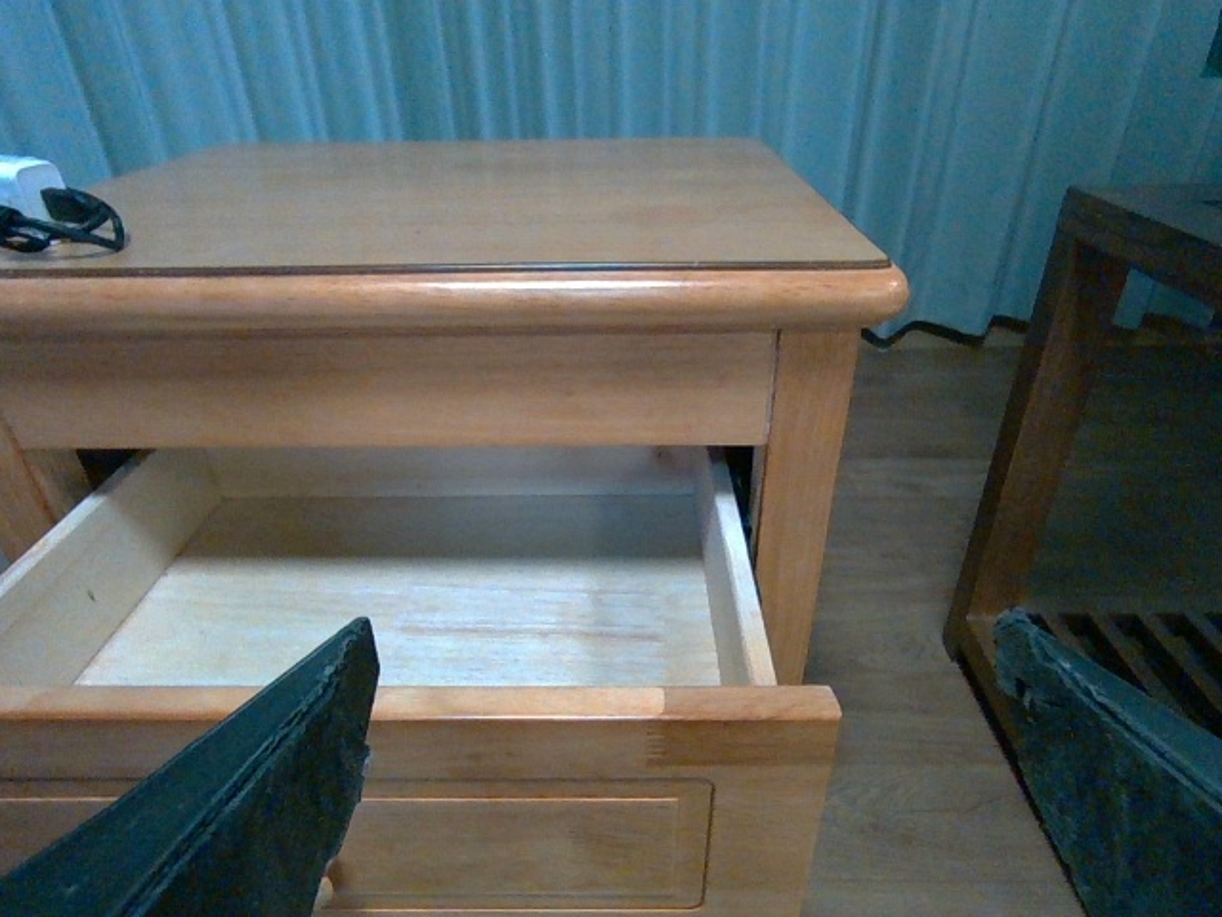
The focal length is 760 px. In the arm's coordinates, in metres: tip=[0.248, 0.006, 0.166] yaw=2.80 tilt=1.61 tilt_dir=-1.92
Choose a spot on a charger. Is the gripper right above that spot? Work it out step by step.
Charger: at (56, 218)
Spot straight below the gripper: below the picture
Offset right in the picture ≈ -0.263 m
Offset up in the picture ≈ 0.280 m
Picture right, in the arm's axes = (cos(yaw), sin(yaw)) = (cos(2.80), sin(2.80)) = (-0.942, 0.335)
Picture up, in the arm's axes = (-sin(yaw), cos(yaw)) = (-0.335, -0.942)
Move = offset right × picture right + offset up × picture up = -0.263 × (-0.942, 0.335) + 0.280 × (-0.335, -0.942) = (0.154, -0.352) m
Goal = tip + move = (0.248, 0.006) + (0.154, -0.352) = (0.402, -0.346) m
Distance to move = √(0.154² + (-0.352)²) = 0.384 m
Lined up (within 0.02 m)? 0.384 ≥ 0.02, so no
